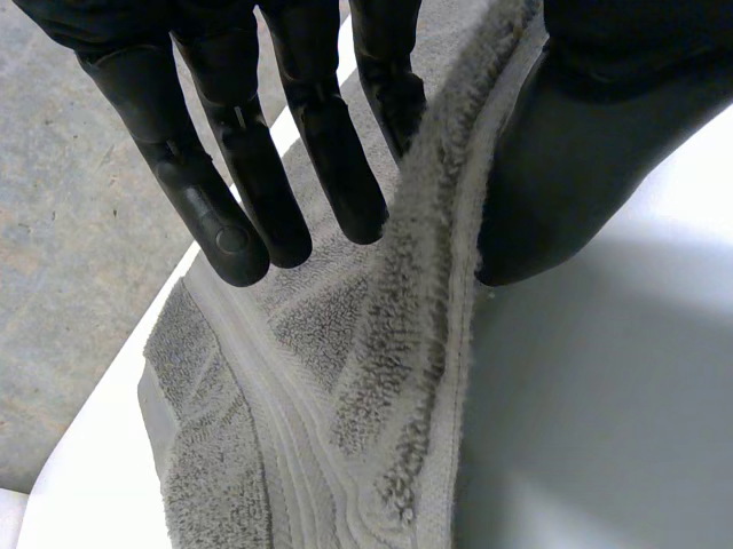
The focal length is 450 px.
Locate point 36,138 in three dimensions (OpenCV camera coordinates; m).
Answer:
(-0.385, -0.162, 0.518)

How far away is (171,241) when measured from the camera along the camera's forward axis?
0.609 m

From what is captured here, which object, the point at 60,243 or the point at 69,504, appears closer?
the point at 69,504

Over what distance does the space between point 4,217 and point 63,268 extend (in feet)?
0.266

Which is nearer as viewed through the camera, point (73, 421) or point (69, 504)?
point (69, 504)

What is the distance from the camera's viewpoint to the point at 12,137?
19.92 inches

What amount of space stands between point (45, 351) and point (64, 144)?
25.6 centimetres

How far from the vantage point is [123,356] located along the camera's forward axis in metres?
0.574

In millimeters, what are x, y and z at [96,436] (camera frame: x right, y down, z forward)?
(-299, 175, 491)

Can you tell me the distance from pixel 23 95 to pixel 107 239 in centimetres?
18.0

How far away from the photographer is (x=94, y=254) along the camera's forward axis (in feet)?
1.856

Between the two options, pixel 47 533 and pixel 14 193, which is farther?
pixel 14 193

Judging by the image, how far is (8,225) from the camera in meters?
0.517

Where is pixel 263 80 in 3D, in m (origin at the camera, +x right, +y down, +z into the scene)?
(-0.148, -0.282, 0.638)

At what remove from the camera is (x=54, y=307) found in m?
0.553

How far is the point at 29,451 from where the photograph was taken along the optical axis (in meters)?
0.563

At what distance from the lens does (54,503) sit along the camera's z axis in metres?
0.466

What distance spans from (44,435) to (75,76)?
1.467 ft

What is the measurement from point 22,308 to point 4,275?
44 mm

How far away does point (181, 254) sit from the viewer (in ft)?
2.024

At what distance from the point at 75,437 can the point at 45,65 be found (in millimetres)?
439
